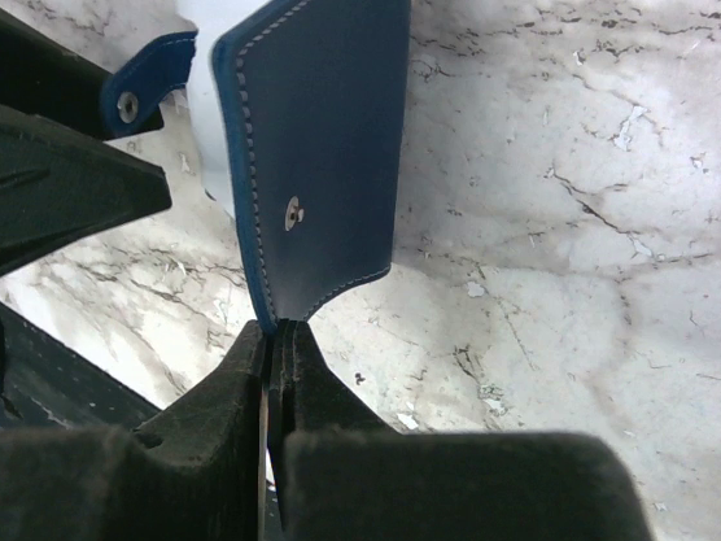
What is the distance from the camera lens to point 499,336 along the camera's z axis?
19.6 centimetres

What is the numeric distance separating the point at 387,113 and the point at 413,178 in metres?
0.033

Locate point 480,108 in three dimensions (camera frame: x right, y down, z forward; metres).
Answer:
(0.035, -0.048, 0.169)

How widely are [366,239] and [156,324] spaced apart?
0.152 m

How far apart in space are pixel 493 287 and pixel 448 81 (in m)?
0.068

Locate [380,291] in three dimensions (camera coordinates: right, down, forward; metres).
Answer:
(0.007, 0.008, 0.210)

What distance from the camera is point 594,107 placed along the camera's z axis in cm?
15.6

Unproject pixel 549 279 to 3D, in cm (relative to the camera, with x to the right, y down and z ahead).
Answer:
(5.8, 0.3, 18.1)

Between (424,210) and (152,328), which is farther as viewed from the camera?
(152,328)

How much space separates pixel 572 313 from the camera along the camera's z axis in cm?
18.2

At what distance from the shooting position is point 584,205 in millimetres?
168

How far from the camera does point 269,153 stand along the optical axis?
113mm

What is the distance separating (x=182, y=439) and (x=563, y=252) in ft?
0.448

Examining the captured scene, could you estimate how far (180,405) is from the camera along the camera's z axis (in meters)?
0.087

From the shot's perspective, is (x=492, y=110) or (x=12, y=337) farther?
(x=12, y=337)

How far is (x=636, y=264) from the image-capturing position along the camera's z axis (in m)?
0.168

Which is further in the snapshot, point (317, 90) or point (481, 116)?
point (481, 116)

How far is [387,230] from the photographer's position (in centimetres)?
18.4

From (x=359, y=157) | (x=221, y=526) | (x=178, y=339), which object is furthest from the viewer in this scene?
(x=178, y=339)

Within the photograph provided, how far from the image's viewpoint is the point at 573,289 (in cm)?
17.9

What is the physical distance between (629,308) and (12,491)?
17.4 cm

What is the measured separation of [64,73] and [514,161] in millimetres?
147

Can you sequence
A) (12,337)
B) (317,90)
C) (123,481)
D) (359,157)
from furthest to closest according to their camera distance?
1. (12,337)
2. (359,157)
3. (317,90)
4. (123,481)
